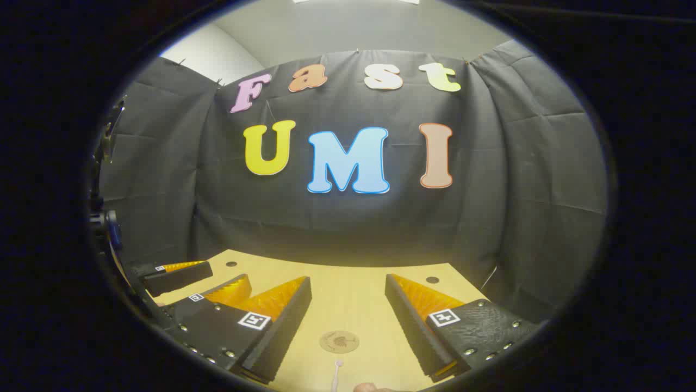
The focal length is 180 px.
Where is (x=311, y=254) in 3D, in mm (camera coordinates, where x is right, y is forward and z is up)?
(-181, 791, -291)

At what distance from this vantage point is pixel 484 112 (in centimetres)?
55.9

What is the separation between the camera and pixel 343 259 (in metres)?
0.765

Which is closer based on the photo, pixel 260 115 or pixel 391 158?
pixel 391 158

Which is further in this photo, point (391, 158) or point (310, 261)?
point (310, 261)

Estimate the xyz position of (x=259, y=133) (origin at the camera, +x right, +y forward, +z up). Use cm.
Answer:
(-47.8, 77.3, 40.1)

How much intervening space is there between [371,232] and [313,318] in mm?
453

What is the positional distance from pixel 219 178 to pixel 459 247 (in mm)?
1345

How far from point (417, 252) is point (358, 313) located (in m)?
0.401

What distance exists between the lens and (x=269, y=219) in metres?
0.811

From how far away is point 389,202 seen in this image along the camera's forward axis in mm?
684

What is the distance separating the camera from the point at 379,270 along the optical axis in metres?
0.697

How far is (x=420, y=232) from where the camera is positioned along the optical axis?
676 mm

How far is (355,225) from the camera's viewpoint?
731mm

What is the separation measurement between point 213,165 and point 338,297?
1077 millimetres

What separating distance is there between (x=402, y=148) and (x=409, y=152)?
3.1cm

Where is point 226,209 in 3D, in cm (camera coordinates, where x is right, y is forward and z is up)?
(-72.7, 84.8, -6.1)

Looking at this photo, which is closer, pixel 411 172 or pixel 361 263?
pixel 411 172

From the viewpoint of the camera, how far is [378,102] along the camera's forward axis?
65.9 centimetres

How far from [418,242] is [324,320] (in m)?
0.507

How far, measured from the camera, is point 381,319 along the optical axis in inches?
15.04
